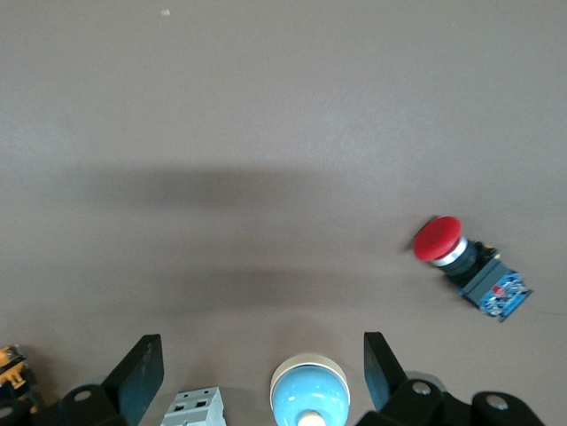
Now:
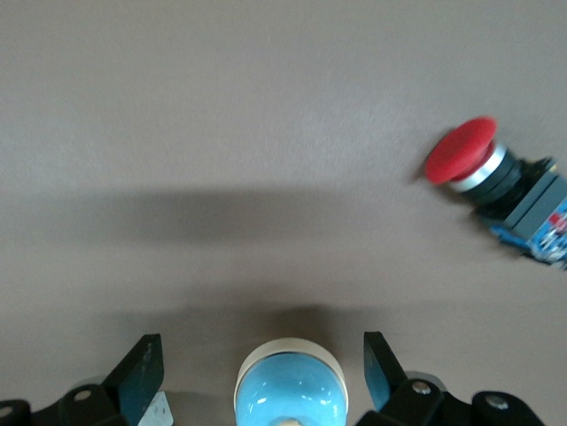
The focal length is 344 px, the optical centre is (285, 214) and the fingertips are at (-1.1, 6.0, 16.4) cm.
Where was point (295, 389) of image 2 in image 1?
[314, 390]
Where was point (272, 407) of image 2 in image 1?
[299, 403]
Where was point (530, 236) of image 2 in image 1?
[479, 299]
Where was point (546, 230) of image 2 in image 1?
[490, 296]
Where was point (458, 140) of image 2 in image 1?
[437, 231]
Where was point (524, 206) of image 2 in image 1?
[477, 279]
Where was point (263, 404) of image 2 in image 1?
[293, 400]
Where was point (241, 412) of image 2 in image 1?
[277, 405]
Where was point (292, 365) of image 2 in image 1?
[311, 373]
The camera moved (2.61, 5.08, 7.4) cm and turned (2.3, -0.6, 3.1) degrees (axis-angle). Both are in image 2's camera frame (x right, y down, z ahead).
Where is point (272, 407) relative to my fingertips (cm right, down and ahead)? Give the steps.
In image 1: (299, 403)
Lens distortion: small
Corrected for the turn = (299, 403) rotated by (-2.3, 0.6, -3.1) degrees = (314, 420)
Shift in x = 314 - 272 = 42 px
Pixels from centre = 314 - 285 = 29 px
Depth = (focal length · move right - pixels from centre · move ahead) / shift = (344 · 2.61 - 29 · 7.4) / 42 = (897.84 - 214.6) / 42 = 683.24 / 42 = 16.3 cm
Right of the camera = (x - centre x) · depth / focal length = (272 - 285) · 16.3 / 344 = -0.6 cm
Down from the camera = (y - centre y) · depth / focal length = (407 - 214) · 16.3 / 344 = 9.1 cm
Offset = (right, down, depth) - fingertips = (-0.6, 9.1, 16.3) - (-1.1, 6.0, 16.4) = (0.5, 3.1, -0.1) cm
Between the fingers? no
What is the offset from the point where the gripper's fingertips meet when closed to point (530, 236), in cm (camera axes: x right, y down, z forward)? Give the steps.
In image 1: (479, 299)
Lens distortion: small
Corrected for the turn = (479, 299) rotated by (-2.3, 0.6, -3.1) degrees = (491, 303)
Shift in y = 303 - 236 = 67 px
Pixels from centre = 303 - 214 = 89 px
Depth = (focal length · move down - pixels from centre · move ahead) / shift = (344 · 5.08 - 89 · 7.4) / 67 = (1747.52 - 658.6) / 67 = 1088.92 / 67 = 16.3 cm
Right of the camera ≈ 11.8 cm
Down from the camera ≈ 1.1 cm
Offset = (right, down, depth) - fingertips = (11.8, 1.1, 16.3) - (-1.1, 6.0, 16.4) = (12.9, -4.9, -0.1) cm
Between the fingers? no
